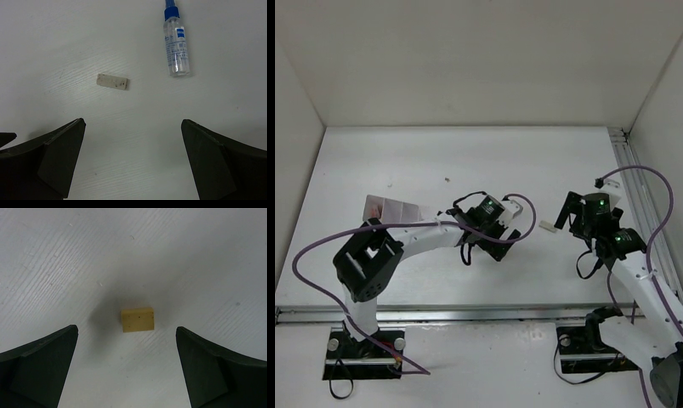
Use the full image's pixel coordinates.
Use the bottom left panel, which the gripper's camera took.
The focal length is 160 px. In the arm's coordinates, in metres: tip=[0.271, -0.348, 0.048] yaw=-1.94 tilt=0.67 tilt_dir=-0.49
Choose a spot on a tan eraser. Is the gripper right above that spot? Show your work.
Tan eraser: pixel (137, 319)
Spot straight below the gripper: (124, 325)
Error right in the picture ≈ 0.013 m
Error up in the picture ≈ 0.006 m
Picture right, in the arm's axes = (cos(yaw), sin(yaw)) = (cos(-1.94), sin(-1.94)) = (-0.361, -0.933)
Picture up, in the arm's axes = (-sin(yaw), cos(yaw)) = (0.933, -0.361)
Move = error right × picture right + error up × picture up = 0.013 × (-0.361, -0.933) + 0.006 × (0.933, -0.361) = (0.001, -0.014) m
New position = tip + move = (0.271, -0.348) + (0.001, -0.014) = (0.272, -0.362) m
Distance to move = √(0.001² + (-0.014)²) = 0.014 m
Lined up (within 0.02 m)? 0.014 < 0.02, so yes
